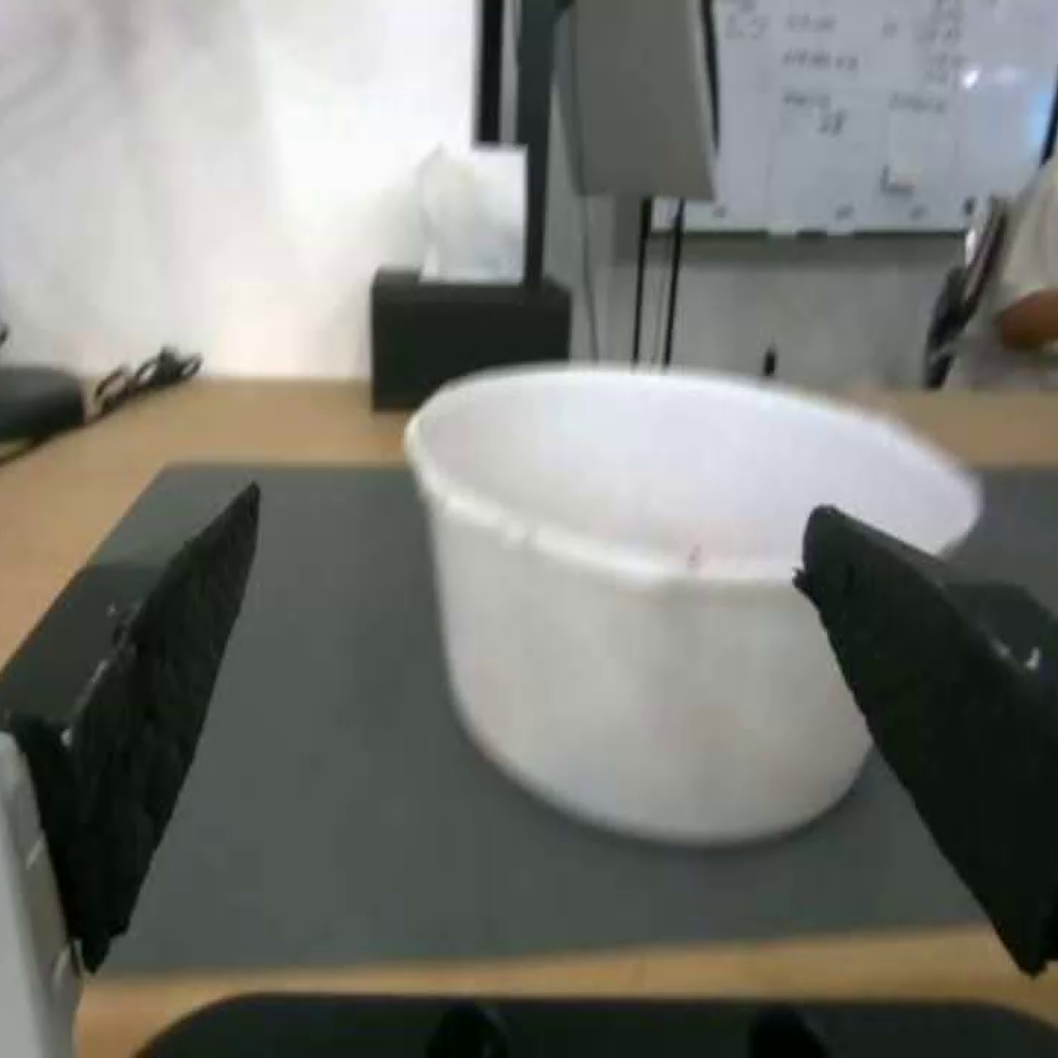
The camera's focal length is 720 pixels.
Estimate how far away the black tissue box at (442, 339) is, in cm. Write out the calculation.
Real size ~ 19.2 cm
Opposite edges: (372, 339), (569, 339)
Apparent size = 569 - 372 = 197 px
Distance = focal length * real size / apparent size = 720 * 19.2 / 197 = 70.2 cm
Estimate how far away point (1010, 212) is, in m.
1.917
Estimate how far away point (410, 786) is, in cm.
28.2
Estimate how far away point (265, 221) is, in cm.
77.8
